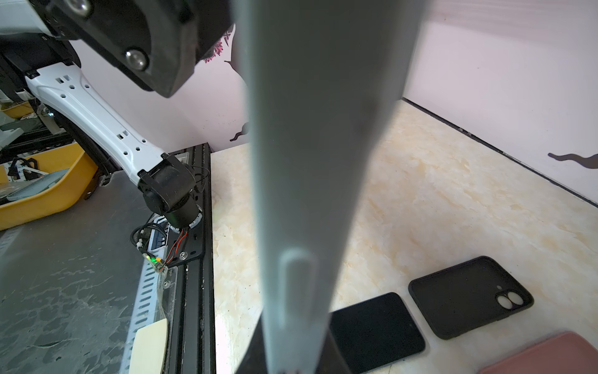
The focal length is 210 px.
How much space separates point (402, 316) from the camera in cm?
29.5

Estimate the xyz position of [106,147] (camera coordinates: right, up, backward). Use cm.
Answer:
(-30.3, 4.5, -34.5)

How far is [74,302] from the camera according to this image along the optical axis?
0.37m

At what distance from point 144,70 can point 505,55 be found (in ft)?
2.40

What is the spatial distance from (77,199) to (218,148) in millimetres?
395

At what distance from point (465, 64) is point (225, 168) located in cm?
72.2

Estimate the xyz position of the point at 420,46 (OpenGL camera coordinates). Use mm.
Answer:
(428, 402, -689)

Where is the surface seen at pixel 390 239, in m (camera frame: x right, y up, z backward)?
(0.185, -0.107, -0.387)

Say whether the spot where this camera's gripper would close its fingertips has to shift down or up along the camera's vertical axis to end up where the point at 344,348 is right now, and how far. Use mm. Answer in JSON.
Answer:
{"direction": "down", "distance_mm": 163}

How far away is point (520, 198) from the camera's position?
0.42m

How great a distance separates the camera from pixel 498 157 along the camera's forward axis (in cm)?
50.1

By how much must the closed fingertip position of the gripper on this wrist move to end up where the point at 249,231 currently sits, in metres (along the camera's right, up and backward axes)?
(-0.085, -0.054, -0.343)

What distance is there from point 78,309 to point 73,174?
35.8cm

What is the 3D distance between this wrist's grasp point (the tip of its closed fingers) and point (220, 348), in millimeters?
289

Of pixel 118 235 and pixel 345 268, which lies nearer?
pixel 345 268

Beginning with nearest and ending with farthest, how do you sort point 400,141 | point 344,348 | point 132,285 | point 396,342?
point 396,342, point 344,348, point 132,285, point 400,141

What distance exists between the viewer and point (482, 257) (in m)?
0.34

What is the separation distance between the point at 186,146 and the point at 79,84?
381mm

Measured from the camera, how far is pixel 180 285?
0.37 metres

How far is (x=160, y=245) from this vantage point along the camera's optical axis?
0.44 meters

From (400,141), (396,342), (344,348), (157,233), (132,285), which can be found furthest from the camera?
(400,141)

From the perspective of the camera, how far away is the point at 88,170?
60.6cm

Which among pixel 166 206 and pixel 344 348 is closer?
pixel 344 348

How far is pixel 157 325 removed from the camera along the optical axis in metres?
0.32

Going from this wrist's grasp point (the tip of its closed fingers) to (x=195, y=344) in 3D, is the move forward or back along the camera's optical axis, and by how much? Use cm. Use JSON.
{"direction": "back", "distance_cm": 3.0}

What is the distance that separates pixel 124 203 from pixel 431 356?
68.7cm

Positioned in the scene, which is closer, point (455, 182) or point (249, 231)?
point (249, 231)
